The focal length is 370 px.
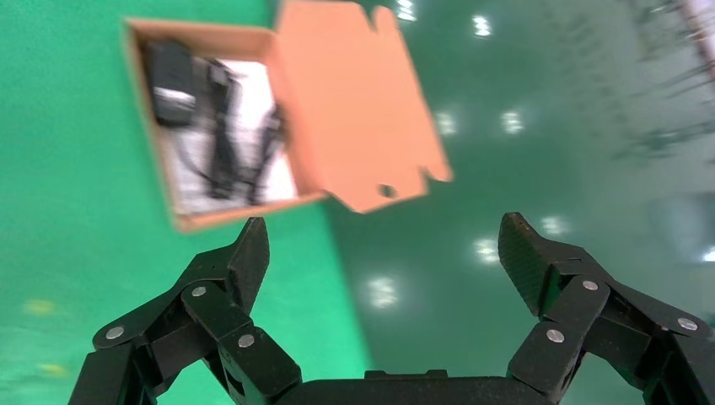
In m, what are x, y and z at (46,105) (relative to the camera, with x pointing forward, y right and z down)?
(0.385, -0.331, -0.107)

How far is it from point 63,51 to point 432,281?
1.999ft

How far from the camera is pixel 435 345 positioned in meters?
0.629

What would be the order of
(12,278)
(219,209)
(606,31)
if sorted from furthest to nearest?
(606,31)
(219,209)
(12,278)

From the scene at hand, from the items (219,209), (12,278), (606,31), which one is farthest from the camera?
(606,31)

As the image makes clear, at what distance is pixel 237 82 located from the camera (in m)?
0.514

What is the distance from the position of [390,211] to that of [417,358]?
24.5 centimetres

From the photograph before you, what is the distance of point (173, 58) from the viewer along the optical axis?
0.457 m

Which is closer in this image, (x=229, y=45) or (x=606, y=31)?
(x=229, y=45)

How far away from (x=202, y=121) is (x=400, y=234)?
0.355m

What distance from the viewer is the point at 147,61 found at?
450mm

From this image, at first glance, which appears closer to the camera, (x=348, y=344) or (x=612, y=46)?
(x=348, y=344)

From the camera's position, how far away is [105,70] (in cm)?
42.8

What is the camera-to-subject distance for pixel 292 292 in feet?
1.605

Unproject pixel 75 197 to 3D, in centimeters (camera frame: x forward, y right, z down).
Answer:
(37.0, -28.9, -0.9)

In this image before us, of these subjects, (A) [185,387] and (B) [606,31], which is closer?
(A) [185,387]

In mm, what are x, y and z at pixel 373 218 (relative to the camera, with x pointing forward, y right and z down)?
(607, 23, 20)

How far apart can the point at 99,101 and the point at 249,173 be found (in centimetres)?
18.4

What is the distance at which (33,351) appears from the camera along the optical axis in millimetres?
326

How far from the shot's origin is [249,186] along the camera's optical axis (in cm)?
48.7

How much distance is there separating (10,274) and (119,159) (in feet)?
0.482

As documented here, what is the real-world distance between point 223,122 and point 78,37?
0.179m

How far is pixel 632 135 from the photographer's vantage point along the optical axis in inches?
59.10
